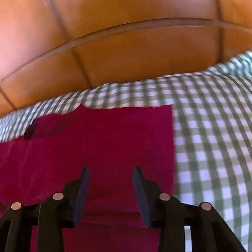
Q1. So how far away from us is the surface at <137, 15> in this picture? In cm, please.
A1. Somewhere near 25.1 centimeters.

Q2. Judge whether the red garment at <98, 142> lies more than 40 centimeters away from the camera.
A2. nope

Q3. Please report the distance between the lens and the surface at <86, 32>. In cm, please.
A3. 27.8 centimeters or so.

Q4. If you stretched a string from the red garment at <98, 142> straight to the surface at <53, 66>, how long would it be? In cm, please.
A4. Around 28.4 centimeters.

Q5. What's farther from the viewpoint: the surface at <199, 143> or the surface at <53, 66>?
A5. The surface at <53, 66> is deeper.

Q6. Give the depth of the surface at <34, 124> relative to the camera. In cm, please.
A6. About 28.1 centimeters from the camera.

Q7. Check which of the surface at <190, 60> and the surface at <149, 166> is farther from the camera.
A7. The surface at <190, 60>, by depth.

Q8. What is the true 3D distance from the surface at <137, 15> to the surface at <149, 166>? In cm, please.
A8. About 31.2 centimeters apart.

